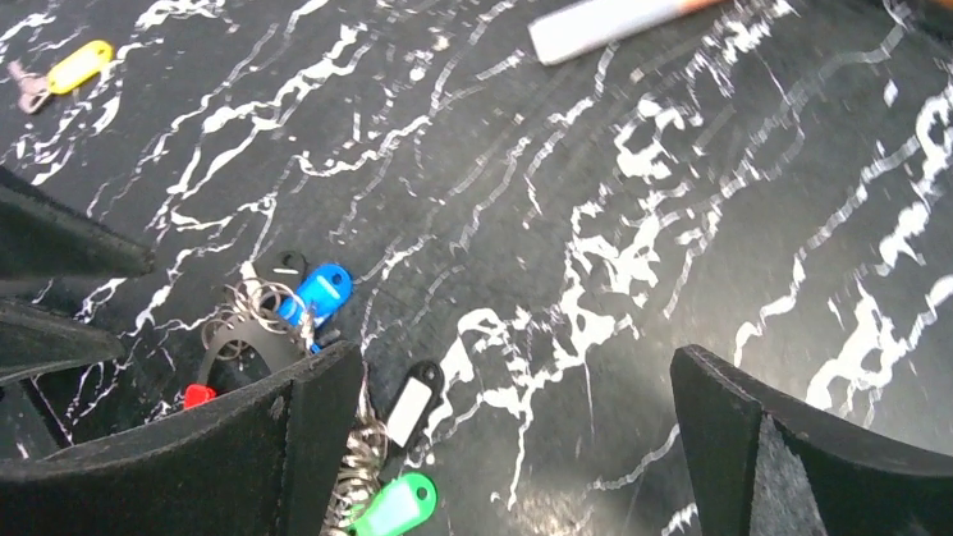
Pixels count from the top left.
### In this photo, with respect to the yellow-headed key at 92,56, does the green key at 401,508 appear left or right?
right

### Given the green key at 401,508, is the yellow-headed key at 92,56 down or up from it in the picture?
up

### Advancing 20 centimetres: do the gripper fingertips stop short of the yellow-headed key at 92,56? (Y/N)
Y

